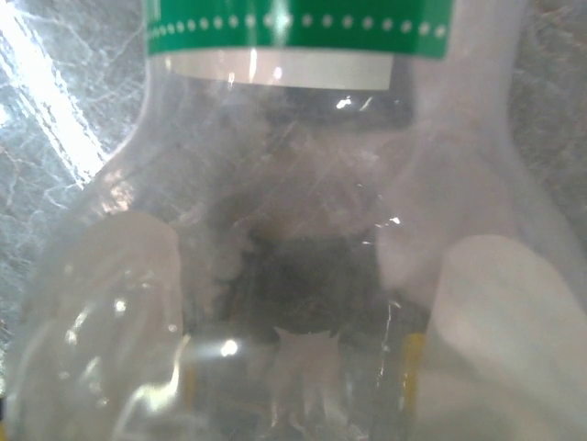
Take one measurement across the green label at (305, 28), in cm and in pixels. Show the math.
Actual size: about 6.2 cm
Endpoints: (147, 28), (448, 28)
Size in the image = 448 - 147 = 301 px
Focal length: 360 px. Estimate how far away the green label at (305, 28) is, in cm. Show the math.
Distance = focal length * actual size / size in the image = 360 * 6.2 / 301 = 7.4 cm
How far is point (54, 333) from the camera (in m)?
0.084
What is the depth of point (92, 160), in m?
0.076
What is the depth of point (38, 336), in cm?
8.5
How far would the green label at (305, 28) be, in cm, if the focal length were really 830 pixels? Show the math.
Distance = focal length * actual size / size in the image = 830 * 6.2 / 301 = 17.1 cm
